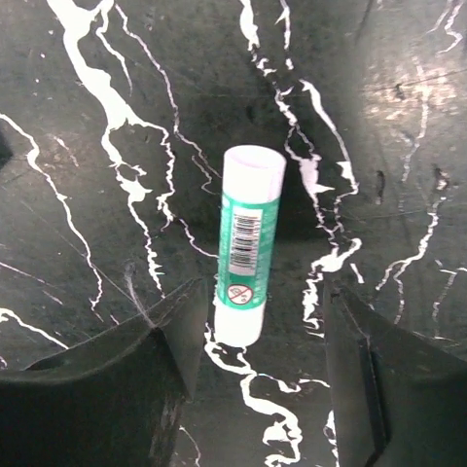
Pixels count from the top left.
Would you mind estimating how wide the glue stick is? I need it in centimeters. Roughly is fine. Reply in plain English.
2cm wide.

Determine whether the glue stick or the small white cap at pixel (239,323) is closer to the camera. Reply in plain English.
The glue stick is nearer the lens.

